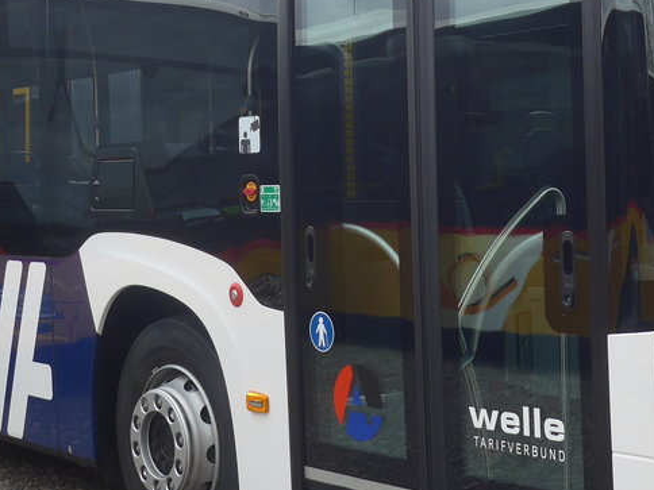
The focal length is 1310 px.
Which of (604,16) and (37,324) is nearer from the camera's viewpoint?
(604,16)

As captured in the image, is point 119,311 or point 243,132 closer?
point 243,132

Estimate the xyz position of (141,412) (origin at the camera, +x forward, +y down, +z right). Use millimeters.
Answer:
(5441, 674, -747)

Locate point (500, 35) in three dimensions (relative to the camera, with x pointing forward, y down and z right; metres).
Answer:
(3.71, -0.60, 0.50)

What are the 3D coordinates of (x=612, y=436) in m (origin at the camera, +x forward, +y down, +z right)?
(3.42, 0.50, 0.75)

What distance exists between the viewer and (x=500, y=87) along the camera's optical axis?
372cm

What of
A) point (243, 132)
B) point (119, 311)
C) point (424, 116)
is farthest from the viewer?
point (119, 311)

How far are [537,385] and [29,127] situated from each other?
3179mm

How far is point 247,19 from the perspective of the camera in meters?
4.69

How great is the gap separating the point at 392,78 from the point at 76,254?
2.16 metres

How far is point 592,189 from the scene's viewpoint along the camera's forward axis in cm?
342

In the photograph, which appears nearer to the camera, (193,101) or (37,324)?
(193,101)

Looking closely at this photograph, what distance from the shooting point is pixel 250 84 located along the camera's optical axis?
15.3 feet

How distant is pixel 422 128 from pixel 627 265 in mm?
890

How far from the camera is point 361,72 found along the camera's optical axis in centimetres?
420

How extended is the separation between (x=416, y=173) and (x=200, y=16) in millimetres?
1372

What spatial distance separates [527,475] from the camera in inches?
146

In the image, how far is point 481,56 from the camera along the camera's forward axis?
3.77 metres

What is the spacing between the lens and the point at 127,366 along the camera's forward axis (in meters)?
5.54

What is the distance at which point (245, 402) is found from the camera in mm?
4803

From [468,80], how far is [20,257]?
9.80 feet

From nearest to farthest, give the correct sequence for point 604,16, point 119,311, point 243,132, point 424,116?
point 604,16
point 424,116
point 243,132
point 119,311

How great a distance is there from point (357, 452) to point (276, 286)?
0.66 meters
